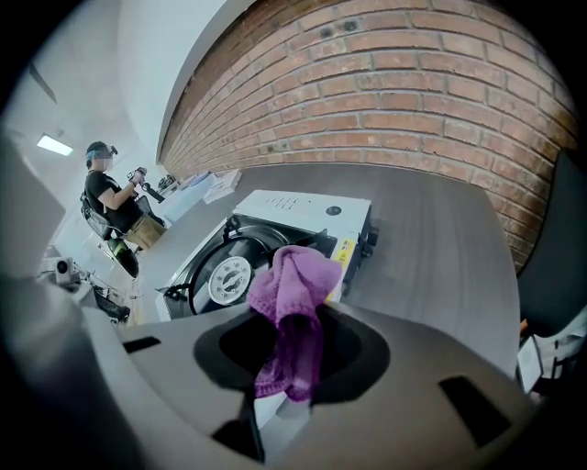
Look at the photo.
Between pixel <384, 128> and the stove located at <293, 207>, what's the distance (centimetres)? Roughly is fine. 39 cm
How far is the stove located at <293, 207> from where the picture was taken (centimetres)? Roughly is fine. 23 cm
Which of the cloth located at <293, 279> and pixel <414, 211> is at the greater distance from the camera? pixel <414, 211>
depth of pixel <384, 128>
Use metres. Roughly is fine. 0.31 m
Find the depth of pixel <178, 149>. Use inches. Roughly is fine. 52 in
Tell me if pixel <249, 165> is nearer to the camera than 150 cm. yep
